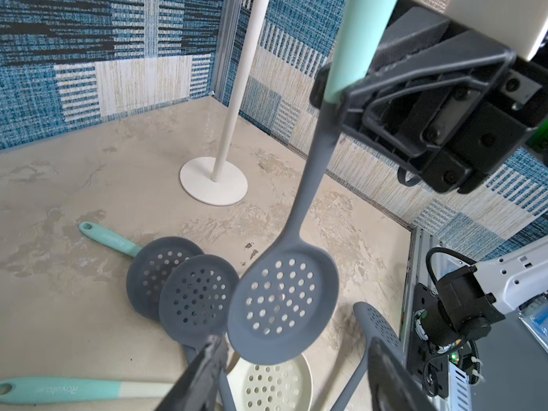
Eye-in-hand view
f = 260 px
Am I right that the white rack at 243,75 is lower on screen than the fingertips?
no
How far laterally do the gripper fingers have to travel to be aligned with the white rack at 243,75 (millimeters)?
left 83
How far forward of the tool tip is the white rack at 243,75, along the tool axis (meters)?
0.38
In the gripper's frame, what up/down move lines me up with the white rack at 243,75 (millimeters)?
up 67
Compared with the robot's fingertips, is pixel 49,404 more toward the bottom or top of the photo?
bottom
